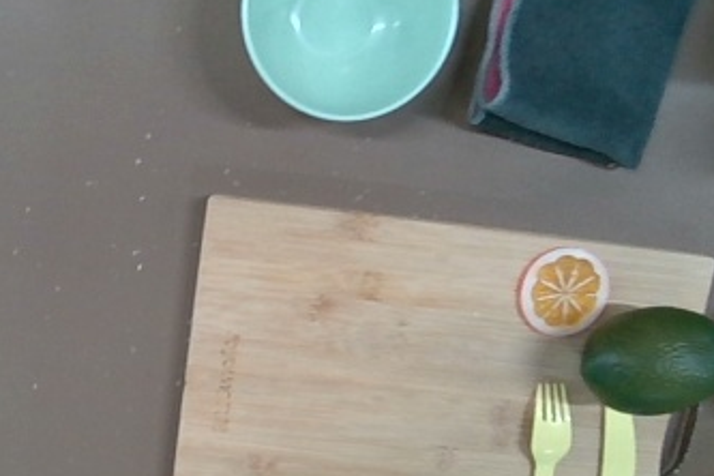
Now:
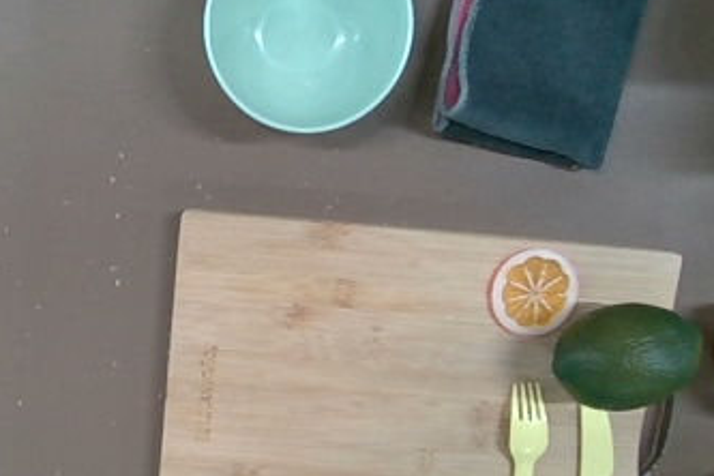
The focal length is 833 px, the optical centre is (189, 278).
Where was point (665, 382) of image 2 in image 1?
[697, 389]
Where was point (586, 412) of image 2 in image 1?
[610, 415]
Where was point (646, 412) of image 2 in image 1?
[671, 417]
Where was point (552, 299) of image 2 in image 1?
[582, 299]
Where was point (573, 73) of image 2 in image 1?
[616, 69]
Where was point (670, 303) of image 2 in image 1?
[701, 307]
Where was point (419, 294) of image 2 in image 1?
[447, 290]
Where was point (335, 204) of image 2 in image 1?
[365, 195]
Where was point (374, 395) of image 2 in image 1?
[396, 390]
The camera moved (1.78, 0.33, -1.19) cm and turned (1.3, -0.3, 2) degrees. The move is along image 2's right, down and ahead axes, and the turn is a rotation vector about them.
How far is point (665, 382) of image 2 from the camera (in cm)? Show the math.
Same point in image 1: (697, 389)
Lens distortion: small
Without the rotation = (697, 389) rotated by (-1.3, 0.3, -2) degrees = (708, 391)
Parallax in x = 708 - 665 = 43 px
Pixels from centre = 708 - 189 = 519 px
Depth = (focal length × move right - pixels from centre × move ahead) / parallax = (833 × 1.78 - 519 × (-1.19)) / 43 = (1482.74 - (-617.61)) / 43 = 2100.35 / 43 = 48.8 cm
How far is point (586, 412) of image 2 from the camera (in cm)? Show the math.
Same point in image 1: (610, 415)
Lens distortion: small
Without the rotation = (610, 415) rotated by (-1.3, 0.3, -2) degrees = (622, 420)
Parallax in x = 622 - 586 = 36 px
Pixels from centre = 622 - 189 = 433 px
Depth = (focal length × move right - pixels from centre × move ahead) / parallax = (833 × 1.78 - 433 × (-1.19)) / 36 = (1482.74 - (-515.27)) / 36 = 1998.01 / 36 = 55.5 cm
